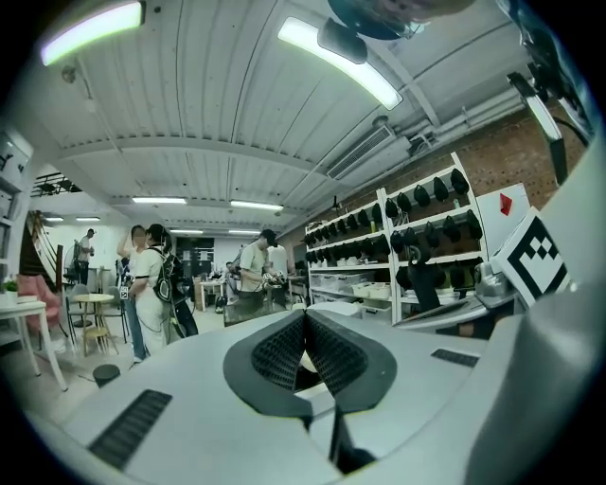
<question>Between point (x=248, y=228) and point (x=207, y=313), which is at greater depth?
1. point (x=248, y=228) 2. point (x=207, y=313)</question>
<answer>1</answer>
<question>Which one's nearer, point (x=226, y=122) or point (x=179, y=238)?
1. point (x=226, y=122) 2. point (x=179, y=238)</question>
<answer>1</answer>
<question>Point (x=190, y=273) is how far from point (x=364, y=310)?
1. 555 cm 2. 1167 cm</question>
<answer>1</answer>
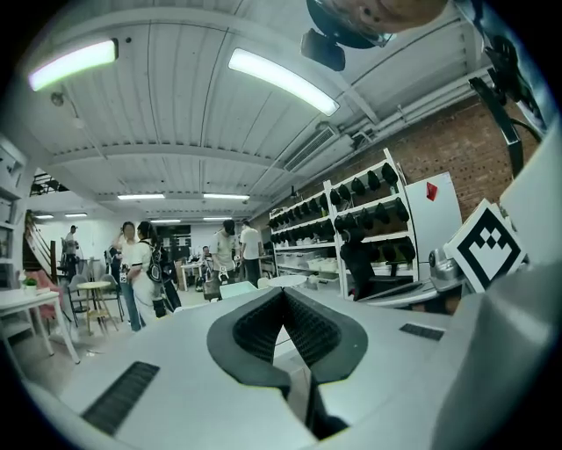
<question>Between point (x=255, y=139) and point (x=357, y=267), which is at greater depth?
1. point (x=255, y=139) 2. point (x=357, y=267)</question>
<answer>1</answer>
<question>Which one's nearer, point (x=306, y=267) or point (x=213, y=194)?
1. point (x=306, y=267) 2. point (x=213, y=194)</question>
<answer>1</answer>
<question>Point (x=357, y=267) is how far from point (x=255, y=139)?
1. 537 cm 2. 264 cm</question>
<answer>2</answer>
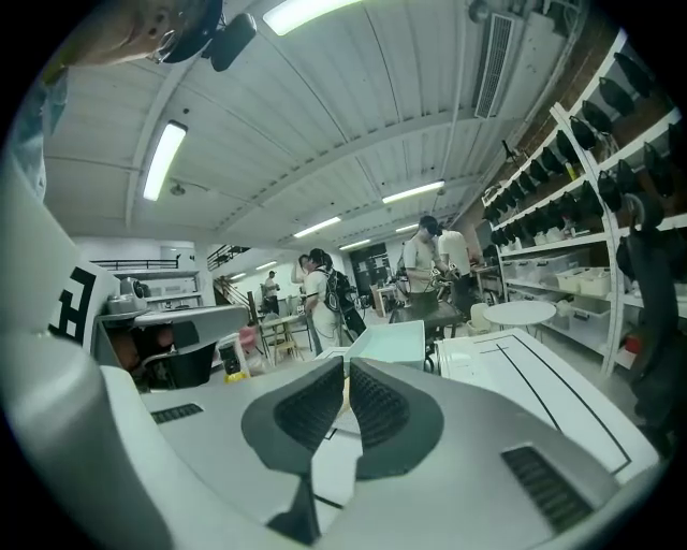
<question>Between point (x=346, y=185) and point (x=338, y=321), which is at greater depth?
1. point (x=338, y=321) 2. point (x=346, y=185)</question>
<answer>2</answer>
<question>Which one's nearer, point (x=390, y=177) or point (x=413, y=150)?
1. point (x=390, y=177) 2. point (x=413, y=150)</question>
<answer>2</answer>
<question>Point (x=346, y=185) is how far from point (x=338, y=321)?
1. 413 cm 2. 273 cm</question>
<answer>2</answer>
